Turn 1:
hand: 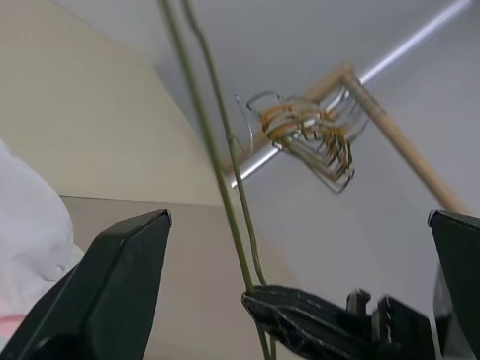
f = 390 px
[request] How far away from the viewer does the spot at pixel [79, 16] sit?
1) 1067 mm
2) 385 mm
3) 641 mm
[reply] 3) 641 mm
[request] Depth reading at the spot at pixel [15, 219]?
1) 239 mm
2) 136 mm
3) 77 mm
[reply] 1) 239 mm
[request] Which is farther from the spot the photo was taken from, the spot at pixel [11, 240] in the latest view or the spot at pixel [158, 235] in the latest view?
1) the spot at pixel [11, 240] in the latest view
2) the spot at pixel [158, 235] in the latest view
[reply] 1) the spot at pixel [11, 240] in the latest view
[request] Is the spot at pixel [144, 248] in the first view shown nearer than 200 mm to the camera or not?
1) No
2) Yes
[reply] 2) Yes
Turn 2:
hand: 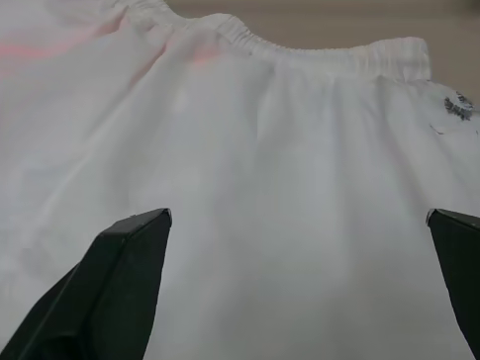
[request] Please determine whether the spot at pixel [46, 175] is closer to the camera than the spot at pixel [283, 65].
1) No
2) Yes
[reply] 2) Yes
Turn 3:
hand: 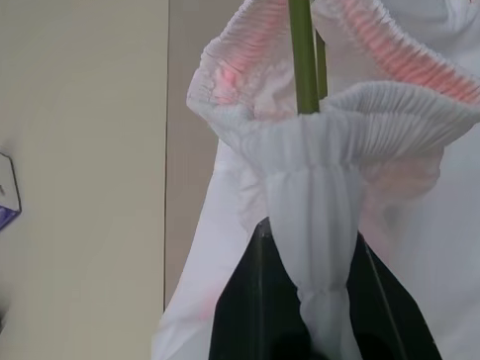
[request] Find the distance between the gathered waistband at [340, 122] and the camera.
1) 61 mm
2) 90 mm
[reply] 1) 61 mm
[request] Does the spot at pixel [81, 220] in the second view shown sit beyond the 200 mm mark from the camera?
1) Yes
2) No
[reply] 2) No
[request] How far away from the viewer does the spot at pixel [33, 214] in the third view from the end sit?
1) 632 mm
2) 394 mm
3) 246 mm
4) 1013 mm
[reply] 3) 246 mm
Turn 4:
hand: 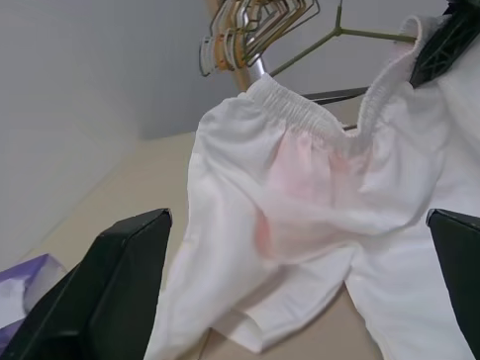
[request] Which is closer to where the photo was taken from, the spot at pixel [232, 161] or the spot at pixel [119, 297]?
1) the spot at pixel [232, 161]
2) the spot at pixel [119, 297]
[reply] 2) the spot at pixel [119, 297]
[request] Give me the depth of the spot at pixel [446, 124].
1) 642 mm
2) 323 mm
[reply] 2) 323 mm
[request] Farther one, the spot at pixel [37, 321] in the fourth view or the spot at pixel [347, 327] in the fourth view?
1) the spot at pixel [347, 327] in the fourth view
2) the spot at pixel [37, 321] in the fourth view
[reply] 1) the spot at pixel [347, 327] in the fourth view
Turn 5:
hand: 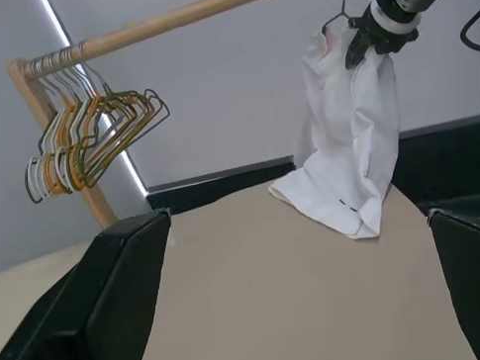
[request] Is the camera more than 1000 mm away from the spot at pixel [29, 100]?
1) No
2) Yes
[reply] 1) No
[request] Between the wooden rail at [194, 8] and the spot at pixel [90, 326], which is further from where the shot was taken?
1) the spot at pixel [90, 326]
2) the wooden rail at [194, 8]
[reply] 2) the wooden rail at [194, 8]
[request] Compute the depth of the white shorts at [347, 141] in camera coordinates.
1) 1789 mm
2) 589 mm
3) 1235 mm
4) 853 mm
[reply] 2) 589 mm
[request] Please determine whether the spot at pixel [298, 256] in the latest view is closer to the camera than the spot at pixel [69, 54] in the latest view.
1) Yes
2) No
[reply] 1) Yes
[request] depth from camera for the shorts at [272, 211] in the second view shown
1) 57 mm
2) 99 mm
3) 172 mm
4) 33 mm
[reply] 3) 172 mm
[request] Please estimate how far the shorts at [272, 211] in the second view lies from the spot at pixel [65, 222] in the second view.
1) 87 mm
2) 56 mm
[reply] 1) 87 mm
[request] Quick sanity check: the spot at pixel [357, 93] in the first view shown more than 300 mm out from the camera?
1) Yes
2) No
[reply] 1) Yes
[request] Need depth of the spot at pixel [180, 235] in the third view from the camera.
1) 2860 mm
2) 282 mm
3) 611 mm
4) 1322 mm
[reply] 2) 282 mm
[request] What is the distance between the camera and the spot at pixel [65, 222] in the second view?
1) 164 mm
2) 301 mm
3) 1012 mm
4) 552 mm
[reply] 1) 164 mm
